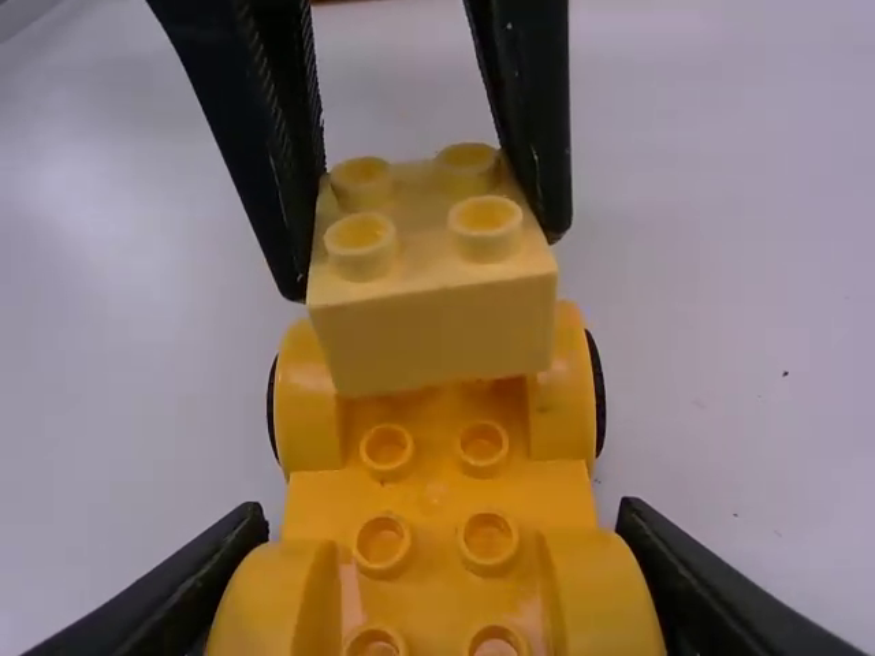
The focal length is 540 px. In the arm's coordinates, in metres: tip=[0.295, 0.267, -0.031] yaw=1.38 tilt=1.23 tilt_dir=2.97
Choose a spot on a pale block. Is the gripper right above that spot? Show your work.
Pale block: pixel (431, 321)
Going straight down, the gripper lands at: (443, 530)
Error right in the image ≈ 0.000 m
Error up in the image ≈ 0.013 m
Image right, in the arm's axes = (cos(yaw), sin(yaw)) = (cos(1.38), sin(1.38)) = (0.190, 0.982)
Image up, in the arm's axes = (-sin(yaw), cos(yaw)) = (-0.982, 0.190)
Move = error right × image right + error up × image up = 0.000 × (0.190, 0.982) + 0.013 × (-0.982, 0.190) = (-0.013, 0.002) m
Goal = tip + move = (0.295, 0.267) + (-0.013, 0.002) = (0.282, 0.269) m
Length of the move = √((-0.013)² + 0.002²) = 0.013 m
Lined up (within 0.02 m)? 0.013 < 0.02, so yes
